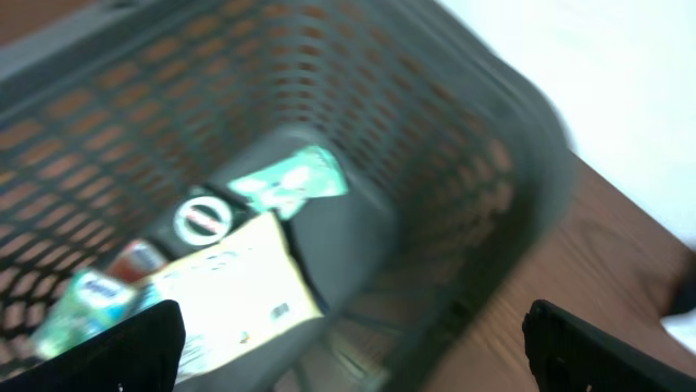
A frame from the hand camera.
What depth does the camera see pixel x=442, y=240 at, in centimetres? 32 cm
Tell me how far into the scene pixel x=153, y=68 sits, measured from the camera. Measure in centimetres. 27 cm
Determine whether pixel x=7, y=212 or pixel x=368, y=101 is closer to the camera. Pixel x=7, y=212
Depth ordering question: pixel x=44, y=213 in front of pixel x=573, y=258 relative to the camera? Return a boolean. True
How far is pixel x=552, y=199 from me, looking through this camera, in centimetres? 22 cm
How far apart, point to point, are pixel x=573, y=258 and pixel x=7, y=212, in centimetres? 64 cm
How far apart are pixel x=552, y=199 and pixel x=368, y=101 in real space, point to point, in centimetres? 20 cm
